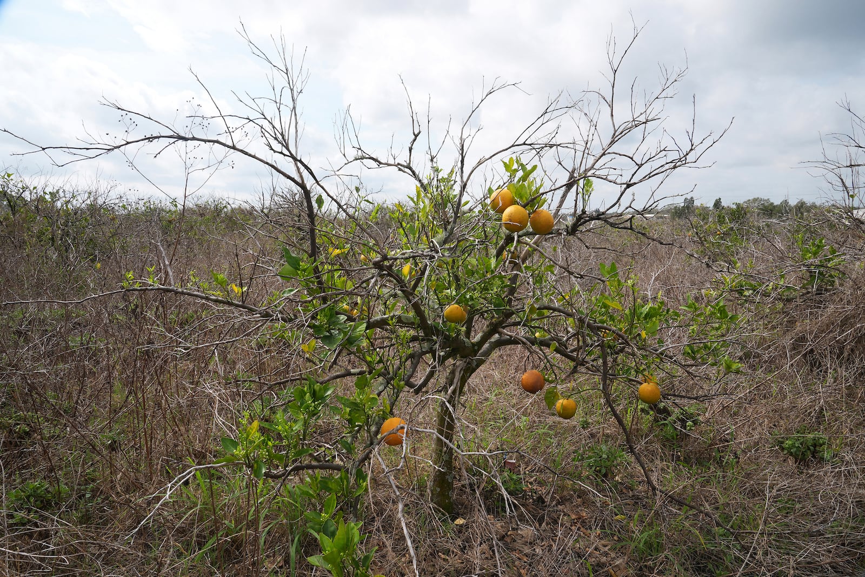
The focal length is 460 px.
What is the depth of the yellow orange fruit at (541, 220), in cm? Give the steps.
Edge pixels: (541, 208), (541, 234)
True size: about 9.1 cm
Size in pixels = 234 - 208 = 26 px
Distance from the camera = focal length * true size / size in pixels = 460 * 9.1 / 26 = 161.0 cm
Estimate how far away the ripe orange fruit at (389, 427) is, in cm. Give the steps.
Edge pixels: (392, 417), (392, 445)
True size: about 10.1 cm
Size in pixels = 445 - 417 = 28 px
Distance from the camera = focal length * true size / size in pixels = 460 * 10.1 / 28 = 165.9 cm
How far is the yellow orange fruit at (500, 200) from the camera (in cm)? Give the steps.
Edge pixels: (501, 188), (501, 213)
True size: about 9.2 cm
Size in pixels = 213 - 188 = 25 px
Distance from the camera = focal length * true size / size in pixels = 460 * 9.2 / 25 = 169.3 cm
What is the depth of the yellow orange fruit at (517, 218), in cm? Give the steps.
Edge pixels: (515, 204), (515, 232)
True size: about 9.2 cm
Size in pixels = 232 - 204 = 28 px
Distance from the camera = focal length * true size / size in pixels = 460 * 9.2 / 28 = 151.1 cm
